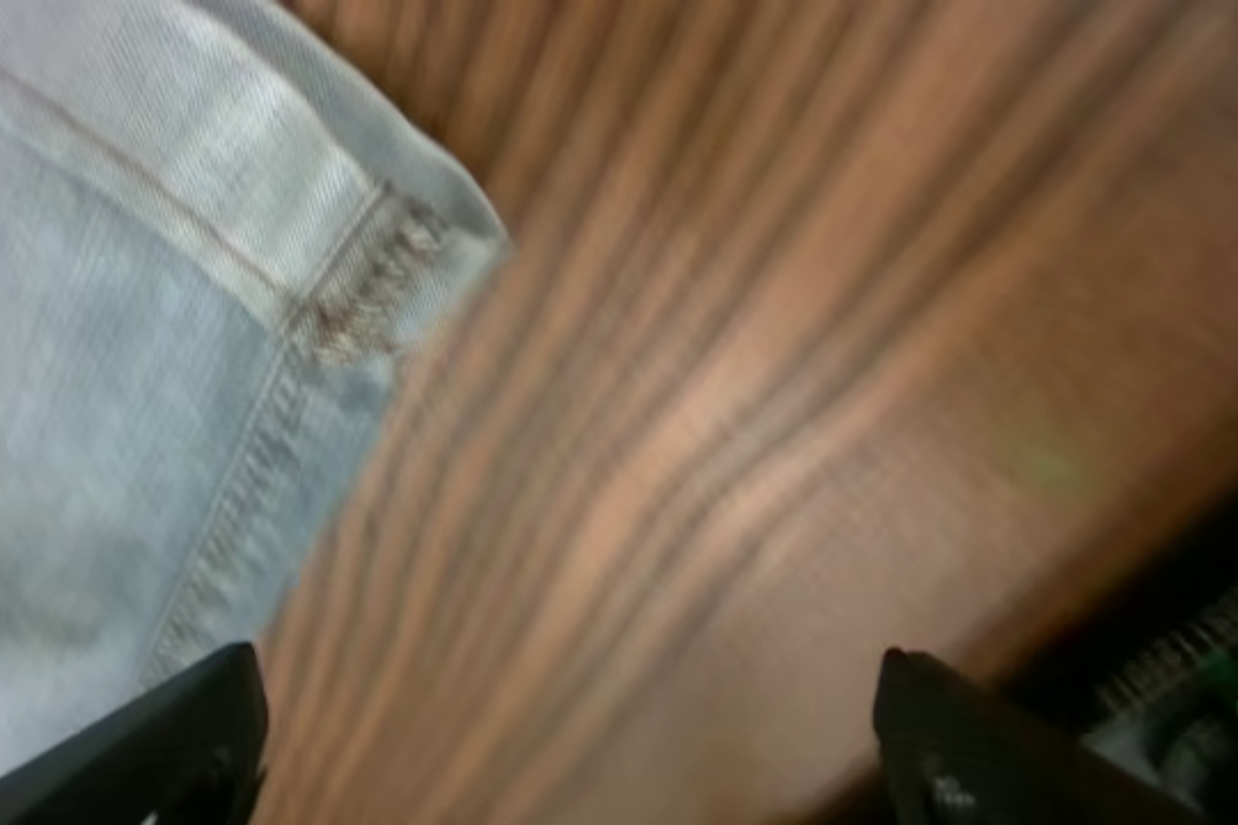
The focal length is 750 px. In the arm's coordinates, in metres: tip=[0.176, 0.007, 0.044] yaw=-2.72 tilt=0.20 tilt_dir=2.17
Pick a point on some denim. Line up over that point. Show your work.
Denim: pixel (173, 232)
Going straight down, the gripper lands at: (577, 413)
Offset right in the picture ≈ -0.063 m
Offset up in the picture ≈ 0.039 m
Picture right, in the arm's axes = (cos(yaw), sin(yaw)) = (cos(-2.72), sin(-2.72)) = (-0.912, -0.409)
Picture up, in the arm's axes = (-sin(yaw), cos(yaw)) = (0.409, -0.912)
Move = offset right * picture right + offset up * picture up = -0.063 * (-0.912, -0.409) + 0.039 * (0.409, -0.912) = (0.073, -0.010) m
New position = tip + move = (0.176, 0.007) + (0.073, -0.010) = (0.249, -0.003) m
Length of the move = sqrt(0.073^2 + (-0.010)^2) = 0.074 m
Lined up already (within 0.02 m)? 0.074 >= 0.02, so no
